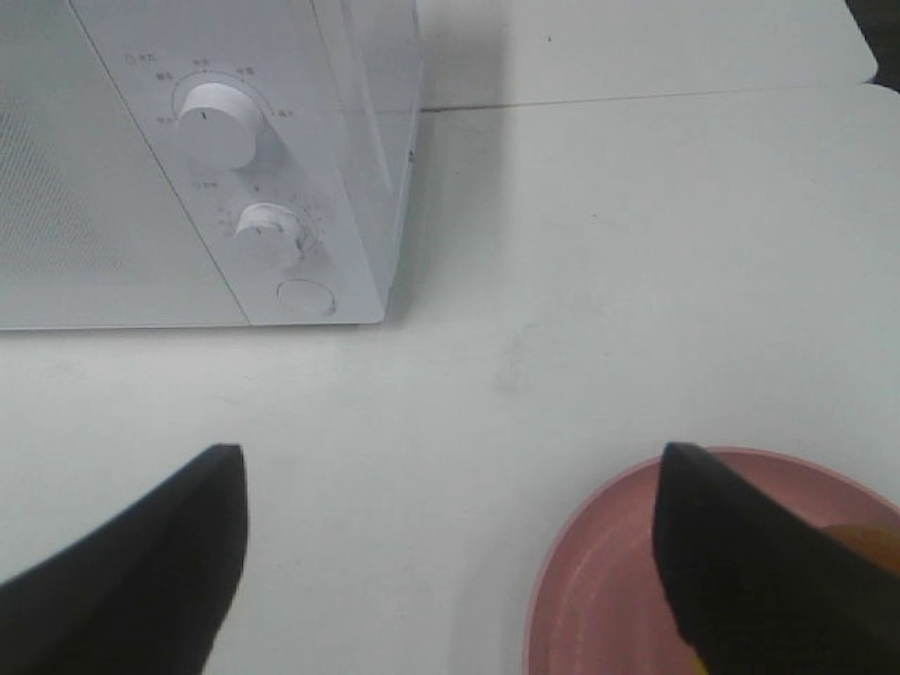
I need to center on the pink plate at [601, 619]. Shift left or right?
I'm going with right.
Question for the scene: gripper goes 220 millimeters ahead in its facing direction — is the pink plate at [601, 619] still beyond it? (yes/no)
No.
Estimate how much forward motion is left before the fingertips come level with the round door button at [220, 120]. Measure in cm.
I'd say 22.9 centimeters.
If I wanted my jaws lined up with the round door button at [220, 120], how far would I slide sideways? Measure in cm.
9.9 centimeters left, more or less.
